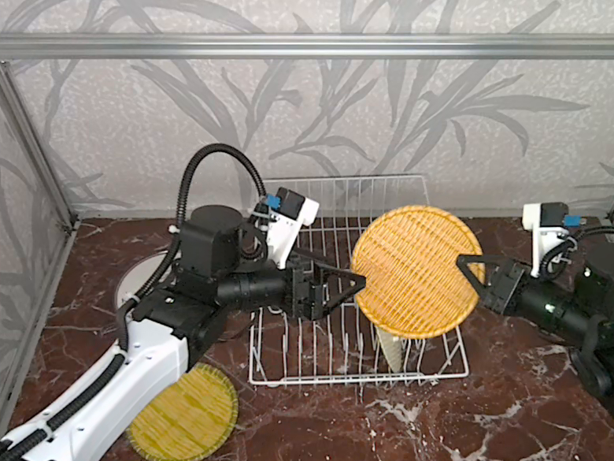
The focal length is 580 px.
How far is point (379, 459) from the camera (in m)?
0.90
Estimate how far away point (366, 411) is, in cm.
95.2
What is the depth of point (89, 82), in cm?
103.5
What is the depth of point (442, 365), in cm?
95.5
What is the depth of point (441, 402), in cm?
96.6
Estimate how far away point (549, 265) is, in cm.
67.9
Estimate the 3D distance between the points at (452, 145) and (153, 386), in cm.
81.7
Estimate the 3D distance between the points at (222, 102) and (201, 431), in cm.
58.5
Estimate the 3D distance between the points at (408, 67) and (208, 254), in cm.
60.6
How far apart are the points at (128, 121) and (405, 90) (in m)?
0.52
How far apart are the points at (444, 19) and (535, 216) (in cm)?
43.8
